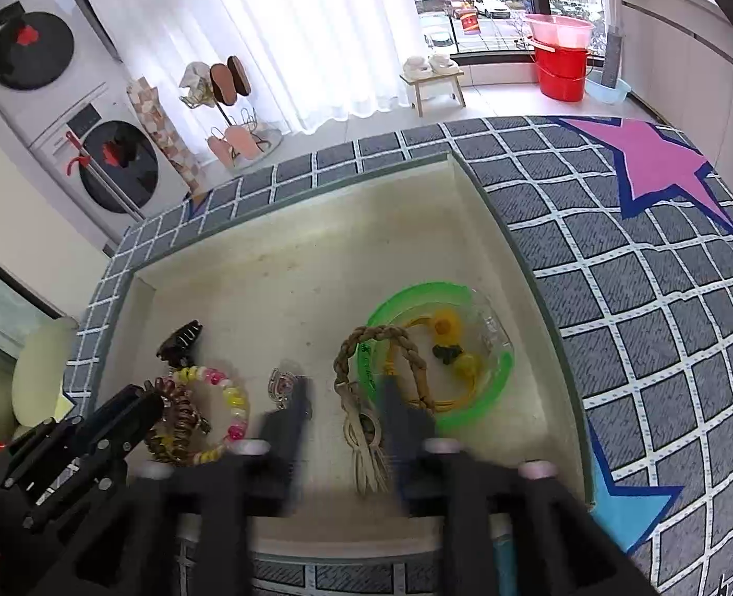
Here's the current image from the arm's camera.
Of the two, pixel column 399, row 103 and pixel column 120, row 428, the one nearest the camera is pixel column 120, row 428.
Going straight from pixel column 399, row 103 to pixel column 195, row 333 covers one hundred seventy-four centimetres.
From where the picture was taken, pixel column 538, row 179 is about twenty-one centimetres away.
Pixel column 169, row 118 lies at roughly one hundred thirty-seven centimetres from the camera.
